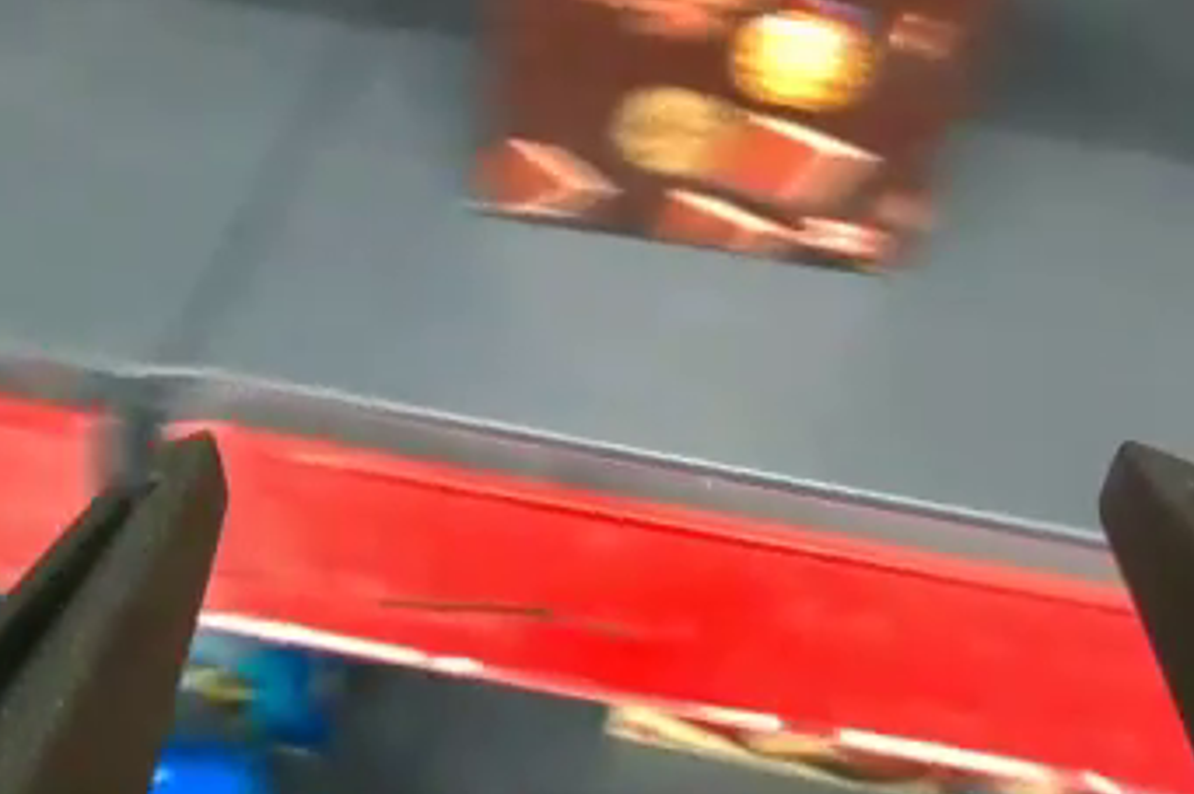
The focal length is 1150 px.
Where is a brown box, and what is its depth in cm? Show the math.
Pixel: (740, 19)
Edge pixels: (487, 52), (969, 76)
Size in pixels = sqrt((969 - 487)^2 + (76 - 52)^2) = 483 px
Physical size ≈ 8.9 cm
Distance = focal length * physical size / size in pixels = 1150 * 8.9 / 483 = 21.2 cm
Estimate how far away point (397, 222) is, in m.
0.240
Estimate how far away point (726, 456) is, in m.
0.204
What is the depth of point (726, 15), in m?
0.203
